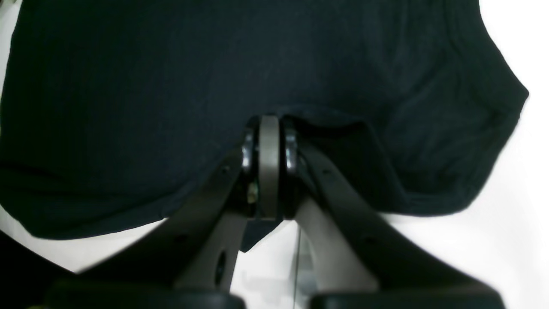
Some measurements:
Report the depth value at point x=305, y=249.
20.5 cm.
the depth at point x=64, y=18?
33.7 cm.
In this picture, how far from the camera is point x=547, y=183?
15.2 cm.
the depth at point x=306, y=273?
20.4 cm.
